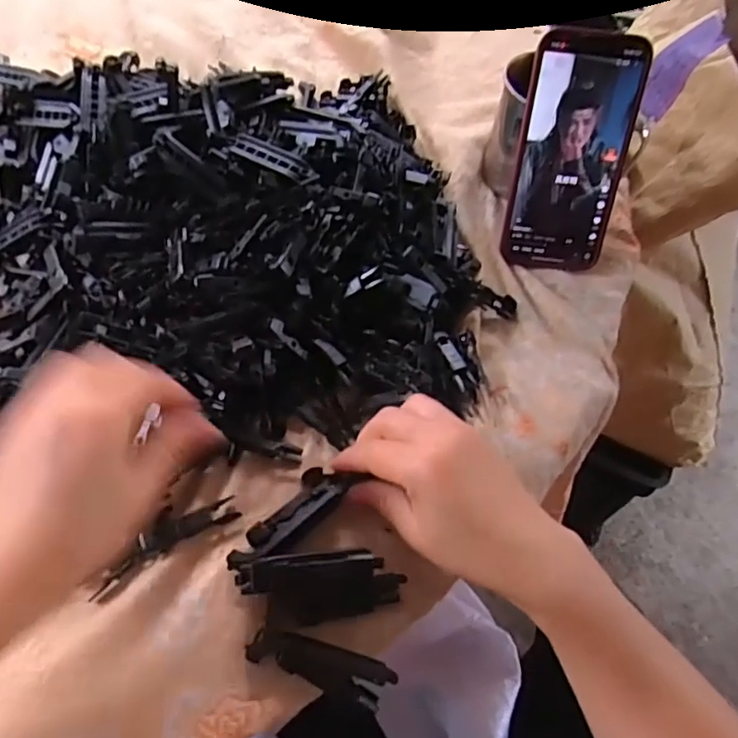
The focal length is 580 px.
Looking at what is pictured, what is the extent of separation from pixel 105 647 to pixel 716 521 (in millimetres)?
1121

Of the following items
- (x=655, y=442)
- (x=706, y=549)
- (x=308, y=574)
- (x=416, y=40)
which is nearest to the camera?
(x=308, y=574)

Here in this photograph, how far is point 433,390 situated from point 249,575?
16.0 centimetres

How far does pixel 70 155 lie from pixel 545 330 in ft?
1.241

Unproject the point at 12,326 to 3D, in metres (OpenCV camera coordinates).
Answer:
(-0.233, -0.028, 0.377)

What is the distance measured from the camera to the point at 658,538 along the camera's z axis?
1.080m

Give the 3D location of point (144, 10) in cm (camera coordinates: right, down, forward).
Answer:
(-23.7, -37.9, 60.8)

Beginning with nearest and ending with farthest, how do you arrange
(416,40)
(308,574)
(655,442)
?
(308,574)
(416,40)
(655,442)

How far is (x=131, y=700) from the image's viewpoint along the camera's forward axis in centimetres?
28.8

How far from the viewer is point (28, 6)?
1.988 ft

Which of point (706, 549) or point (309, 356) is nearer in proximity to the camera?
point (309, 356)

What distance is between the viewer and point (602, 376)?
0.404 meters

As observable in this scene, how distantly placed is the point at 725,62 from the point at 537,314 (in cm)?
24.3

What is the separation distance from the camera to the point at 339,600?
0.998ft

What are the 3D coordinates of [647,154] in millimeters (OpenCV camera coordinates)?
(252, -195, 522)

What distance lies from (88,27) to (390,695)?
787 millimetres

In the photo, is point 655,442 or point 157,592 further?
point 655,442

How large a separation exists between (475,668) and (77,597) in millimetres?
419

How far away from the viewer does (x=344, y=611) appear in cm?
30.4

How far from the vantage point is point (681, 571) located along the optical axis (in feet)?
3.453

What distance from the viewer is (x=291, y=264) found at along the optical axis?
14.62 inches

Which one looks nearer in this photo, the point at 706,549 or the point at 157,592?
the point at 157,592

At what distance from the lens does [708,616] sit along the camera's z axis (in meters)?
1.020
